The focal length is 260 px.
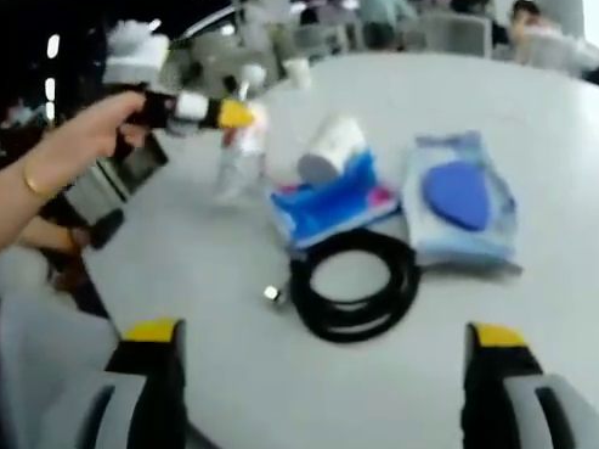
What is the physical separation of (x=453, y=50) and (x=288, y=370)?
1.887m

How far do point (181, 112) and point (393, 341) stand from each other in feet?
0.885

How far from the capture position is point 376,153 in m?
0.345

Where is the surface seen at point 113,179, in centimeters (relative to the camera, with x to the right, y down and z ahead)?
(-121.6, -26.9, 134.2)

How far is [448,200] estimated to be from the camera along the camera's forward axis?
0.755ft

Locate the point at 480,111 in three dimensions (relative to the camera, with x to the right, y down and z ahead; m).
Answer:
(0.338, -0.211, 0.363)

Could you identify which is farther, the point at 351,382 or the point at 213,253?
the point at 213,253

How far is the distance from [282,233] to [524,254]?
0.796 ft

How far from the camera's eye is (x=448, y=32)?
109.3 cm

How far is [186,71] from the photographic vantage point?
403.7 cm

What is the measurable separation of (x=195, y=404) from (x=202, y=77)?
511.5cm

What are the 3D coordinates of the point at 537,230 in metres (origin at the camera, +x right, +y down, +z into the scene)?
(0.243, 0.011, 0.181)

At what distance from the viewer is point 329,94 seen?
58.4 centimetres

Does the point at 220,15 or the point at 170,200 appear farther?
the point at 220,15

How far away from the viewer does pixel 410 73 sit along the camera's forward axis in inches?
23.10

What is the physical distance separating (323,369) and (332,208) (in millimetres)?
165

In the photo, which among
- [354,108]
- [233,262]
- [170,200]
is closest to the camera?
[233,262]

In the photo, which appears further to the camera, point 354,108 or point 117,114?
point 354,108

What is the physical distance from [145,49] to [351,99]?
455 mm

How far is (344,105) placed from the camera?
0.506 metres

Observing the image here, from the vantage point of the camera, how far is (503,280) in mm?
168

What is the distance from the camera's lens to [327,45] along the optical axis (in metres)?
2.450

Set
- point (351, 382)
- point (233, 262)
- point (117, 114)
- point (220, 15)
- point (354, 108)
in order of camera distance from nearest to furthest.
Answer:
point (351, 382)
point (117, 114)
point (233, 262)
point (354, 108)
point (220, 15)
